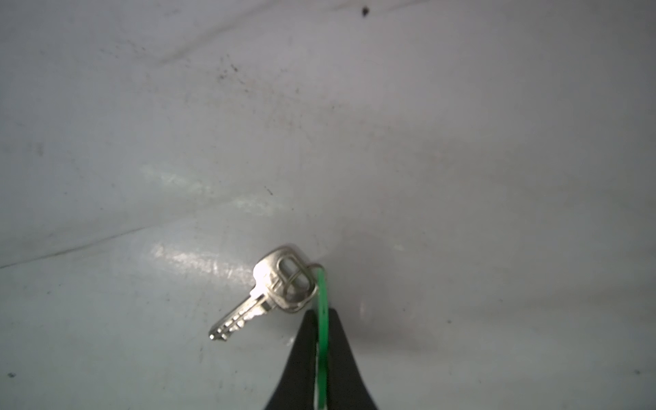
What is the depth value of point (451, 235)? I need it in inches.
Around 3.5 inches.

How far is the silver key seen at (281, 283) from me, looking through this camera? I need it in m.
The silver key seen at (281, 283) sits about 0.094 meters away.

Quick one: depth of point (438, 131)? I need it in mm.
Maybe 80 millimeters.

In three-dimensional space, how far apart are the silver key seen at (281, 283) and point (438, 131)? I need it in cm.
It's about 8.1 centimeters.

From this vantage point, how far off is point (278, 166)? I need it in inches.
That's 3.3 inches.

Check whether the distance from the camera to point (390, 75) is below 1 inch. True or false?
false

